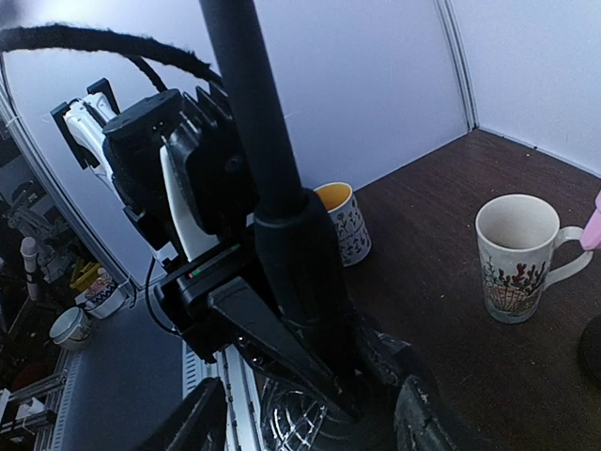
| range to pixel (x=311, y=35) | 60.0 cm. |
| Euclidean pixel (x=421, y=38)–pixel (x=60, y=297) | 118.8 cm. |
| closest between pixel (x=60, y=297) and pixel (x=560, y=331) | Pixel (x=560, y=331). |
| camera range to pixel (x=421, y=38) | 65.9 cm. |
